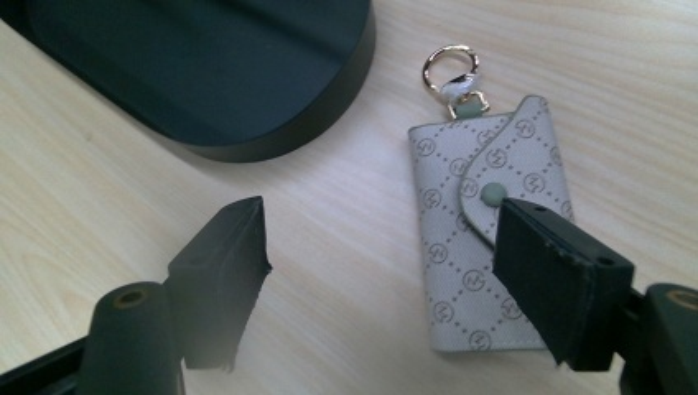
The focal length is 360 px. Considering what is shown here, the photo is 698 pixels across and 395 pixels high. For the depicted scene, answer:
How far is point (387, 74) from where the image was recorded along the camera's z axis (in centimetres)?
19.7

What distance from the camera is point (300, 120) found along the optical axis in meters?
0.172

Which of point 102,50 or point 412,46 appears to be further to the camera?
point 102,50

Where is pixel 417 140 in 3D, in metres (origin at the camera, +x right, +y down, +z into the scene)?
(0.033, -0.027, 0.167)

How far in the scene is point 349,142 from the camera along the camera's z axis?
7.57 inches

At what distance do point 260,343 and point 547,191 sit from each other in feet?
0.489

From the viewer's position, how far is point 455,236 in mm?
151

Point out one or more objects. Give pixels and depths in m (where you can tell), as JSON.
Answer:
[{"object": "gold ring", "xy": [448, 68]}, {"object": "black oval tray", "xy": [204, 74], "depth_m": 0.218}, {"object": "small grey key pouch", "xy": [484, 247], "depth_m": 0.147}]

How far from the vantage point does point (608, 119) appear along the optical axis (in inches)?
6.68

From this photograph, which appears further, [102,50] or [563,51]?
[102,50]

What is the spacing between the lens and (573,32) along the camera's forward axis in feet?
0.599

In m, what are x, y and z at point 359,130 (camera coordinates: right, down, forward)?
(0.007, -0.036, 0.193)

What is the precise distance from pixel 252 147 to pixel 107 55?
14.7 cm

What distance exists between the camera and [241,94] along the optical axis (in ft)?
0.688

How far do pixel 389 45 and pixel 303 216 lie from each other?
107mm

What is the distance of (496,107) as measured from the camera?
0.181 metres

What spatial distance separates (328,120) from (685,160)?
0.547 ft
